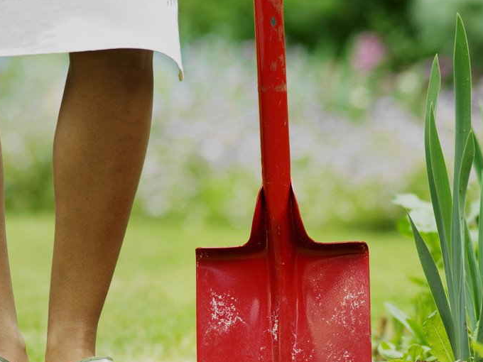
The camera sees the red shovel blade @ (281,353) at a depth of 1.5 metres.
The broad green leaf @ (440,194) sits 1.5 metres from the camera.
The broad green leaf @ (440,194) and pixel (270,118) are 0.2 metres apart.
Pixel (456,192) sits 1.5 metres from the camera.
